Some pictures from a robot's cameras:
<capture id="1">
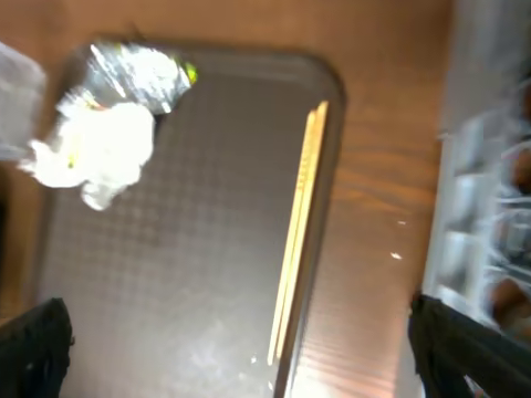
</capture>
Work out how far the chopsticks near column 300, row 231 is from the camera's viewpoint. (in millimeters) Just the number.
336
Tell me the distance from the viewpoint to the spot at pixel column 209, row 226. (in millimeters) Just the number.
349
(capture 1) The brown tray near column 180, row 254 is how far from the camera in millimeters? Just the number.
354
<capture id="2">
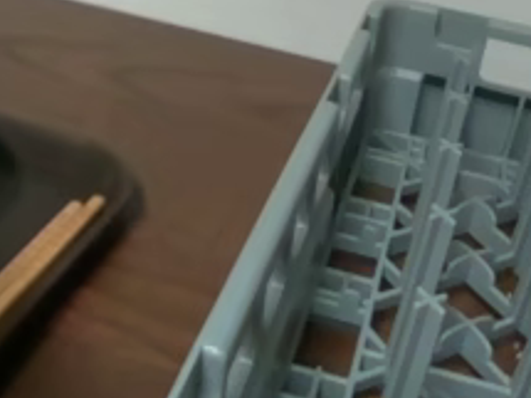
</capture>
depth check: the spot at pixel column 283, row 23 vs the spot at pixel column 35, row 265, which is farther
spot at pixel column 283, row 23
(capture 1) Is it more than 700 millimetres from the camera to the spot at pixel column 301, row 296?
no
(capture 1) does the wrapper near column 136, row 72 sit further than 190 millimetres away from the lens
yes
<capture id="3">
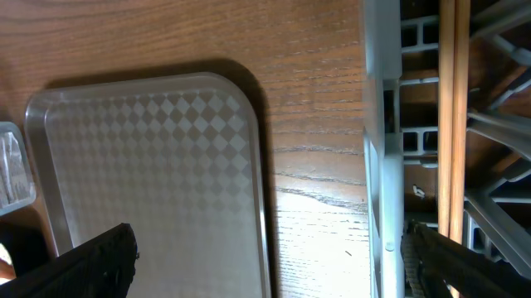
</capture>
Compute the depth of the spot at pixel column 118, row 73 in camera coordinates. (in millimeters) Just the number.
270
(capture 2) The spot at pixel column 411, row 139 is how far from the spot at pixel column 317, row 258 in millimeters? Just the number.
157
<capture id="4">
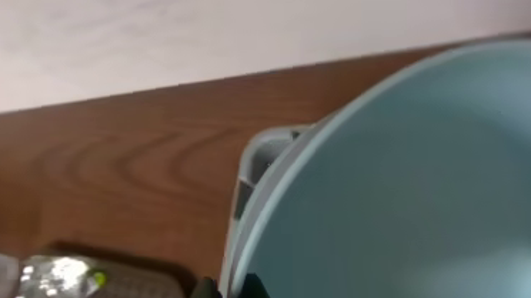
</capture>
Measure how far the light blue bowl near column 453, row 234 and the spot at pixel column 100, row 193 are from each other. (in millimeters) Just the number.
505
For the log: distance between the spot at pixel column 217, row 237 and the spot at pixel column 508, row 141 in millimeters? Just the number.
352
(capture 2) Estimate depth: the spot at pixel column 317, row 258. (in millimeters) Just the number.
345
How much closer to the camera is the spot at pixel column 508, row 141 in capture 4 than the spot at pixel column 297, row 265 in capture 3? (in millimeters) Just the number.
108
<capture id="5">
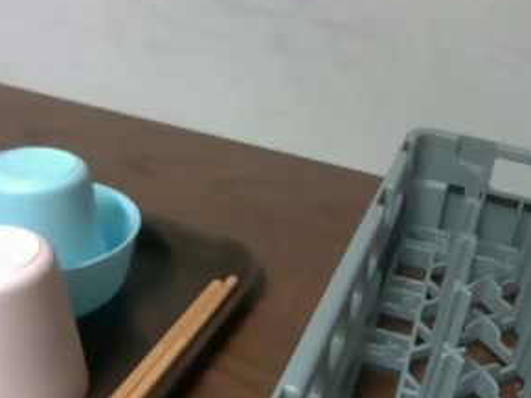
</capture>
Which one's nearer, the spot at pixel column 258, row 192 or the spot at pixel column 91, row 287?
spot at pixel column 91, row 287
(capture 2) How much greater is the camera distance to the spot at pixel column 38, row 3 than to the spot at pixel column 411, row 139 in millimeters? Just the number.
167
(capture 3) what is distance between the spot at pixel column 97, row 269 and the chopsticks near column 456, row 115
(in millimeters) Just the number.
184
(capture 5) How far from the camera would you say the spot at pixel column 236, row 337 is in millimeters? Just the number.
376
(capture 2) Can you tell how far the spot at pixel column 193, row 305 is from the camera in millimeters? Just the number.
370
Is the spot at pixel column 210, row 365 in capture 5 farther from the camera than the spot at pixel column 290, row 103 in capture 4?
no
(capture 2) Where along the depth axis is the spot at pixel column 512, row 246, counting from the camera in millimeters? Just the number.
416
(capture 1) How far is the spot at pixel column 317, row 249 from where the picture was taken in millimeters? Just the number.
337
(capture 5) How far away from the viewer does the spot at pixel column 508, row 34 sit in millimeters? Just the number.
520
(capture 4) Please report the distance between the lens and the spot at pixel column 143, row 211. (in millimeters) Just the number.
525
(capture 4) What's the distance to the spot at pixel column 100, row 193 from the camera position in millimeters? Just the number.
574
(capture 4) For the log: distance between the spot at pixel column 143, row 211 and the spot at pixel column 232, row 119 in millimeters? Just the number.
149
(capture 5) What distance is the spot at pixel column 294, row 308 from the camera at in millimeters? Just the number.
406
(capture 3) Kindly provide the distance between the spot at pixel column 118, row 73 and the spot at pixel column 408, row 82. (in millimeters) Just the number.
261
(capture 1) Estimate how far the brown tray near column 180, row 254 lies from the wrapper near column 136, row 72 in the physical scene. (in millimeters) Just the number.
183
